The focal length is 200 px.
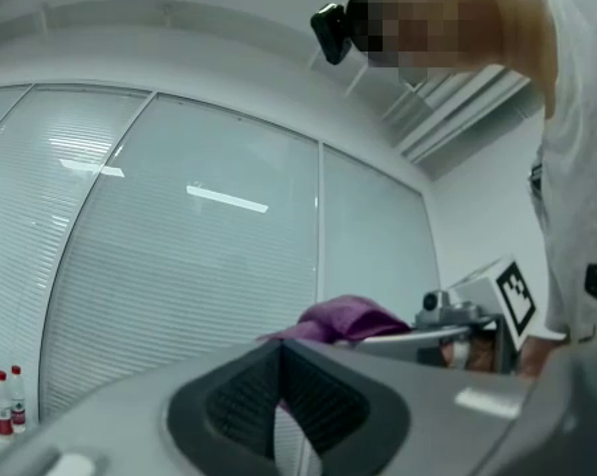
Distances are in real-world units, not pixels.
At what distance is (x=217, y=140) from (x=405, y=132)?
1.82m

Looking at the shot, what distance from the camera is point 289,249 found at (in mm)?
936

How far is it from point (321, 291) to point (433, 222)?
1.34m

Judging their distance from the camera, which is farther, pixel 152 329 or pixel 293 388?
pixel 152 329

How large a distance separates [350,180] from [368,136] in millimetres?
629

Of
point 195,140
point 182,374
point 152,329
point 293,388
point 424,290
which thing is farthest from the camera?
point 424,290

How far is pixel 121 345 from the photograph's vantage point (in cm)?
48.9

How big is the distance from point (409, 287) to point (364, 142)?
1.17 meters

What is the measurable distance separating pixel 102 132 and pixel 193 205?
0.68 meters

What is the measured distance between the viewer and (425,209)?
166.2cm

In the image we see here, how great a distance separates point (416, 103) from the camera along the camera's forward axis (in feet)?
5.40

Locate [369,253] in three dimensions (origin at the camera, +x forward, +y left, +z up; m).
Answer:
(1.178, -0.427, -0.089)

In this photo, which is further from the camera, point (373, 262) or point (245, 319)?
point (373, 262)

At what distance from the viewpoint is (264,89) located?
1266mm

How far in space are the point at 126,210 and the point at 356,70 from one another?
2.27m

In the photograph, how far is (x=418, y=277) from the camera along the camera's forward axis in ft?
4.34

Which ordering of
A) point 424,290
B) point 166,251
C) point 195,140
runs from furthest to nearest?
point 424,290 > point 195,140 > point 166,251

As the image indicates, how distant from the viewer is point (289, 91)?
1.38 metres

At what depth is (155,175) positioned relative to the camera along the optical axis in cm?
74.7

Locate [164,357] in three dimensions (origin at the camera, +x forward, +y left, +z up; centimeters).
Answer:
(55.2, 47.0, -43.7)

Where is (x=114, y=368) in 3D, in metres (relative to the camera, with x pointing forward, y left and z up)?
(0.448, 0.637, -0.471)

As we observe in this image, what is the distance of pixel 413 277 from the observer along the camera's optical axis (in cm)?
129.6

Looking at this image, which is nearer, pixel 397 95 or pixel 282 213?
pixel 282 213
